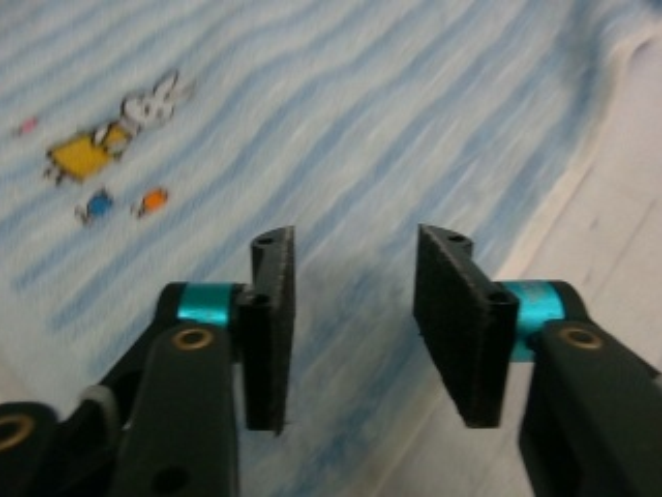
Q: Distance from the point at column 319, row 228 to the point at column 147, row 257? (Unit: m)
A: 0.049
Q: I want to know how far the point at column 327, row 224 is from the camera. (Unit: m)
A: 0.130
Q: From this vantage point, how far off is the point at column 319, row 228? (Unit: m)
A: 0.129
